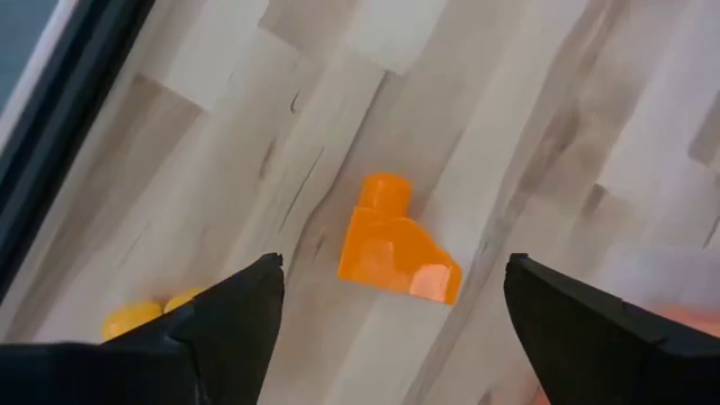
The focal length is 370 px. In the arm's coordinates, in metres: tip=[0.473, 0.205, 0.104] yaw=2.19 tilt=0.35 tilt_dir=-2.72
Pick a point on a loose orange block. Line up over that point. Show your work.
Loose orange block: pixel (396, 250)
Spot straight below the gripper: (373, 243)
Offset right in the picture ~ 0.012 m
Offset up in the picture ~ -0.004 m
Picture right, in the arm's axes = (cos(yaw), sin(yaw)) = (cos(2.19), sin(2.19)) = (-0.580, 0.814)
Picture up, in the arm's axes = (-sin(yaw), cos(yaw)) = (-0.814, -0.580)
Move = offset right * picture right + offset up * picture up = 0.012 * (-0.580, 0.814) + (-0.004) * (-0.814, -0.580) = (-0.004, 0.012) m
New position = tip + move = (0.473, 0.205) + (-0.004, 0.012) = (0.469, 0.217) m
Length of the move = sqrt((-0.004)**2 + 0.012**2) = 0.013 m
Lined up before moving (within 0.02 m)? 0.013 < 0.02, so yes
